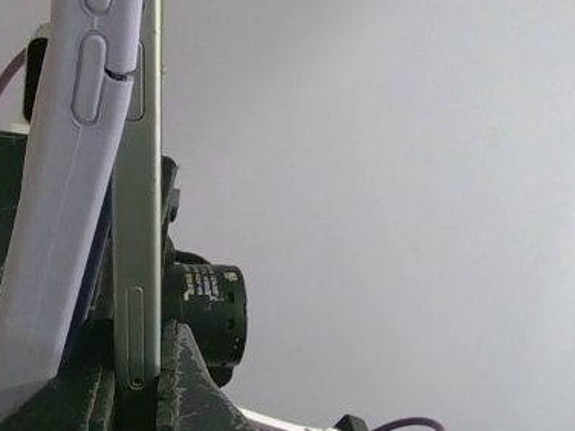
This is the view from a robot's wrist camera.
The camera is separated from the surface at (326, 87) by 79.8 centimeters.
The 3D distance between the surface at (126, 388) and the surface at (337, 191) comes to 70.5 centimeters.
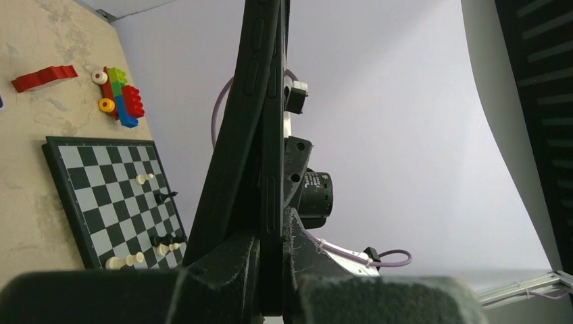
The camera is separated from the surface at (481, 77) by 203.0 centimeters.
The 3D distance between the surface at (480, 173) and the surface at (266, 23) comes to 87.4 centimeters.
